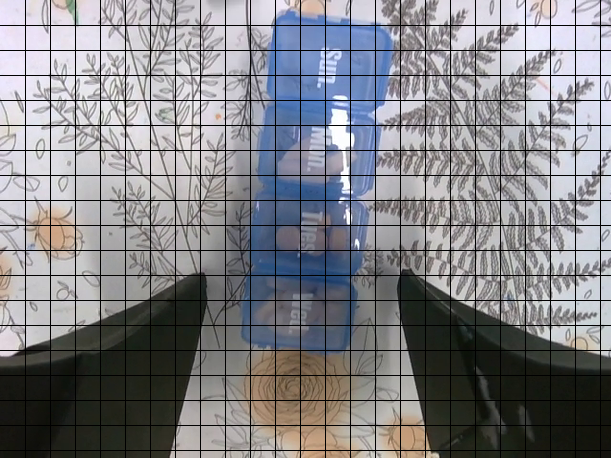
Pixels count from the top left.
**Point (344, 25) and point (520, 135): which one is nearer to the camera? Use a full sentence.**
Of point (344, 25) and point (520, 135), the lower depth value goes to point (344, 25).

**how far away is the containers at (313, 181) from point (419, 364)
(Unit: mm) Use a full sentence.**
A straight line from point (419, 364) to the containers at (313, 181) would be 70 millimeters long.

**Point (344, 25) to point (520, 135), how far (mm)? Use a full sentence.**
The real-world distance between point (344, 25) and point (520, 135) is approximately 83 millimeters.

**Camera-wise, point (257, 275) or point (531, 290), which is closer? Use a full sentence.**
Weighing point (257, 275) against point (531, 290) for camera distance, the nearer is point (257, 275).

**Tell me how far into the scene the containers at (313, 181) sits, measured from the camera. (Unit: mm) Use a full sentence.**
The z-distance from the camera to the containers at (313, 181) is 128 millimeters.

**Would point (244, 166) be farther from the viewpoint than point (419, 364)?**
Yep

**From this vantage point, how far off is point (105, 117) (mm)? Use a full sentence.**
The scene depth at point (105, 117) is 144 millimeters.

